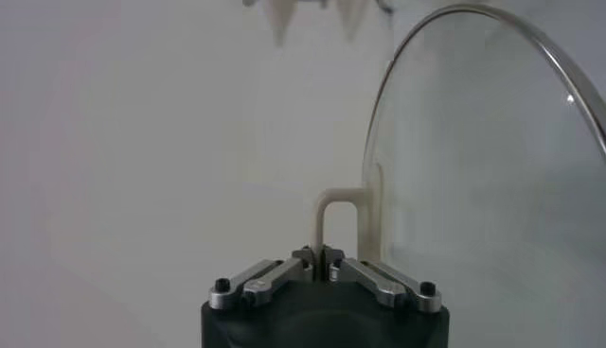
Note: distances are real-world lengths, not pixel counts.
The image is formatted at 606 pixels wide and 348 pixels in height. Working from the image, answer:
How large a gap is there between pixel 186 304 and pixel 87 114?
40.3 centimetres

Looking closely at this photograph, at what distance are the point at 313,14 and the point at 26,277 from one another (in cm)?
73.9

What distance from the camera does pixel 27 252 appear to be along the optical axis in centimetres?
59.1

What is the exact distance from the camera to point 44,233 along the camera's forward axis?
1.935 ft

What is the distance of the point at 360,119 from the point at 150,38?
0.413 meters

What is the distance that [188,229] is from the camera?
23.12 inches

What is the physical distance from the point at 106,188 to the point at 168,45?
0.292 m

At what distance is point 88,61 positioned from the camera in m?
0.569

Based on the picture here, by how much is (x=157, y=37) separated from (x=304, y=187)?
0.387m

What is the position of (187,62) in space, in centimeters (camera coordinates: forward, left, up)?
(57.9, 21.8, 21.0)

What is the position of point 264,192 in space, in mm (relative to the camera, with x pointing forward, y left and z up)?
(579, 74, -32)

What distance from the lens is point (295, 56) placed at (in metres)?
0.572

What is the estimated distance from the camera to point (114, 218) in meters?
0.590

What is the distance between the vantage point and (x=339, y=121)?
1.869ft

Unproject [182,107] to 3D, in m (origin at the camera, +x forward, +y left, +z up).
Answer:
(0.582, 0.229, 0.128)

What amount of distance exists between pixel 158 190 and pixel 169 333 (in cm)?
27.5

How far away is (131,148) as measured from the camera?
1.921ft

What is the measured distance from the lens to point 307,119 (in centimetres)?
57.3
